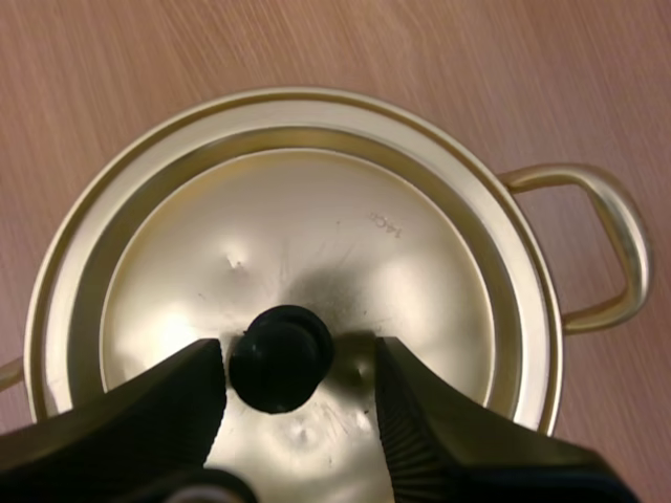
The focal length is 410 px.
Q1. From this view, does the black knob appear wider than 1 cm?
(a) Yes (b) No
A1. a

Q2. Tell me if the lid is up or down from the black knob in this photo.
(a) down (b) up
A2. b

